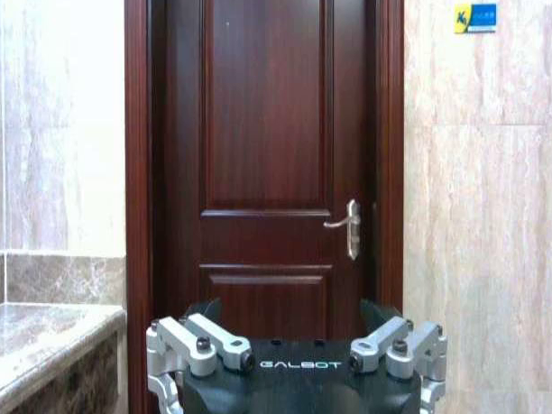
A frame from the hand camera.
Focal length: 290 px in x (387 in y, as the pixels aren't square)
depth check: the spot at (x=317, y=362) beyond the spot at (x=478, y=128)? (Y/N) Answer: N.
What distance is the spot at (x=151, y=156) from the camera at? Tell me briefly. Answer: Approximately 889 millimetres.
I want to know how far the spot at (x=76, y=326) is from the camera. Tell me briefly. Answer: Maybe 740 millimetres.
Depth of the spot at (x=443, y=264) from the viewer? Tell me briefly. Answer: Depth: 871 millimetres.
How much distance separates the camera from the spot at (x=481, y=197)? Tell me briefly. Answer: Around 870 millimetres.
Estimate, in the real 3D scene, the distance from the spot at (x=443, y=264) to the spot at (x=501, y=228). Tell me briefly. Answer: Roughly 191 millimetres.
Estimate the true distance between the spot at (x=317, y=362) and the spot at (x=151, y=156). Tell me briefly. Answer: roughly 872 millimetres
